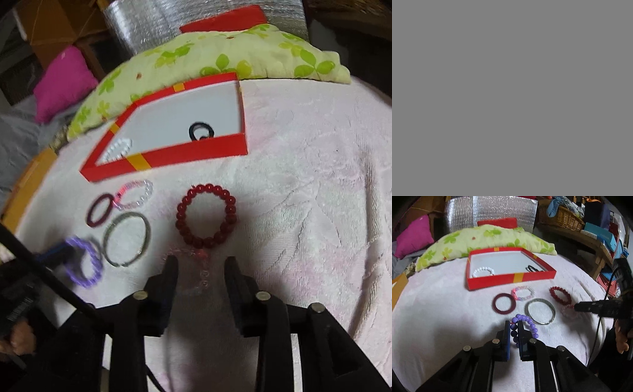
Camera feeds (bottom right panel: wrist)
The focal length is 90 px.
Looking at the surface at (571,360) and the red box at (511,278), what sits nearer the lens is the surface at (571,360).
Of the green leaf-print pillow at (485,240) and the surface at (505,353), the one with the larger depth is the green leaf-print pillow at (485,240).
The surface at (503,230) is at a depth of 0.432 m.
